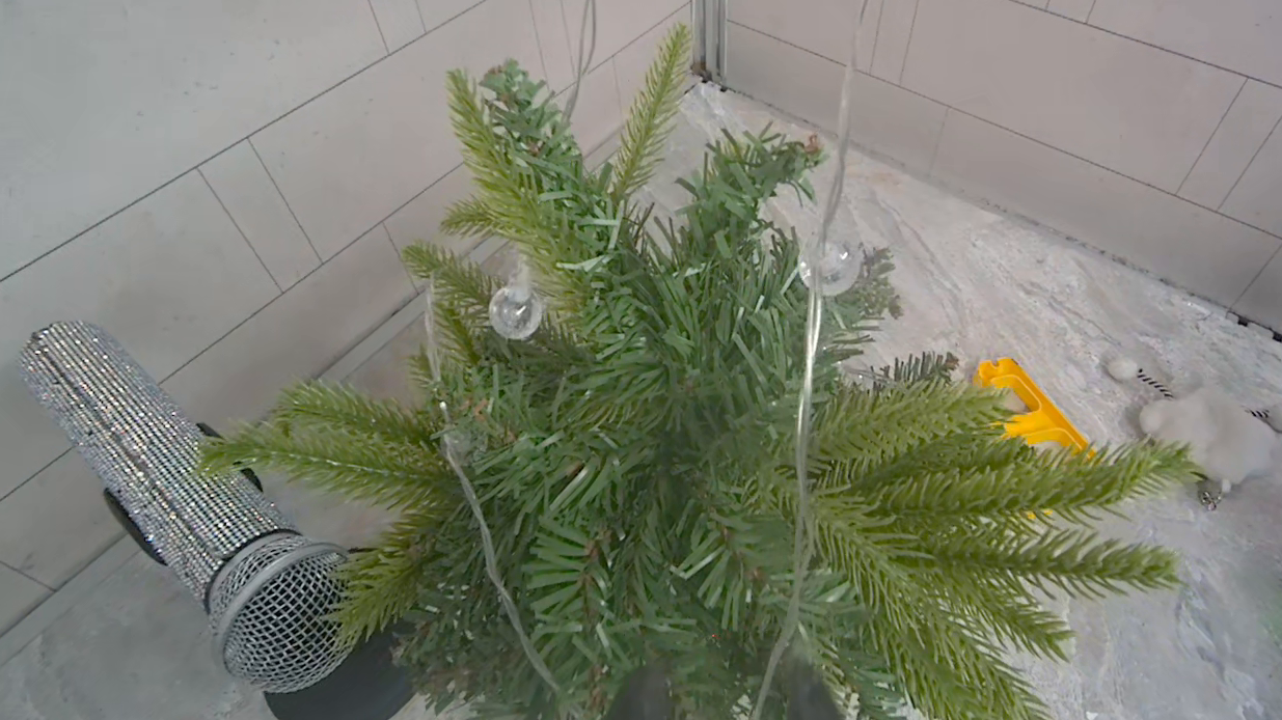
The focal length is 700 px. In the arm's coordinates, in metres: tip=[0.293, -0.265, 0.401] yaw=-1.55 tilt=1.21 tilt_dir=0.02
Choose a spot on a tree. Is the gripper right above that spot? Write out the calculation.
Tree: at (619, 425)
Where the gripper would land: below the image
Offset right in the image ≈ -0.037 m
Offset up in the image ≈ 0.099 m
Image right, in the arm's axes = (cos(yaw), sin(yaw)) = (cos(-1.55), sin(-1.55)) = (0.021, -1.000)
Image up, in the arm's axes = (-sin(yaw), cos(yaw)) = (1.000, 0.021)
Move = offset right · image right + offset up · image up = -0.037 · (0.021, -1.000) + 0.099 · (1.000, 0.021) = (0.098, 0.039) m
Target = tip + move = (0.293, -0.265) + (0.098, 0.039) = (0.391, -0.226) m
Distance to move = √(0.098² + 0.039²) = 0.105 m
Lined up (within 0.02 m)? 0.105 ≥ 0.02, so no
